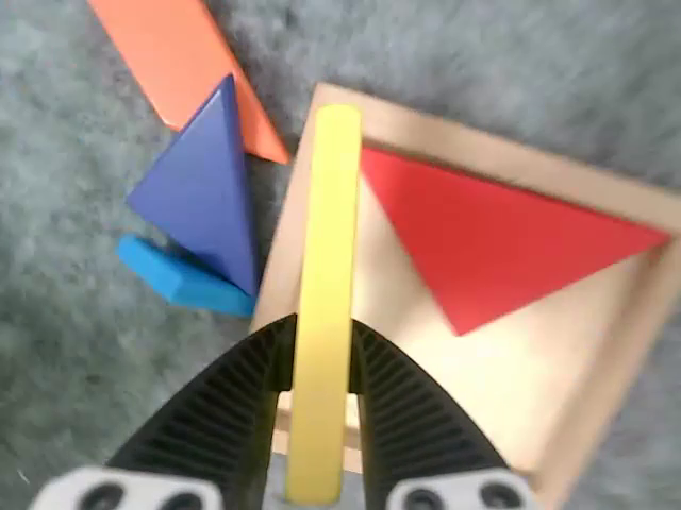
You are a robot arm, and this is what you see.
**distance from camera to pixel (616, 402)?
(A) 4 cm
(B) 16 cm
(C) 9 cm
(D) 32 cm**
B

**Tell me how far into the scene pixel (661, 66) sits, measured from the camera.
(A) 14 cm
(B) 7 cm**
A

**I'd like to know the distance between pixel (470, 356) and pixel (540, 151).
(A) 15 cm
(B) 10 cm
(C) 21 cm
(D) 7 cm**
D

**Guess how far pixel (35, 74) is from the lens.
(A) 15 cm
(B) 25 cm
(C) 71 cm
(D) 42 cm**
A

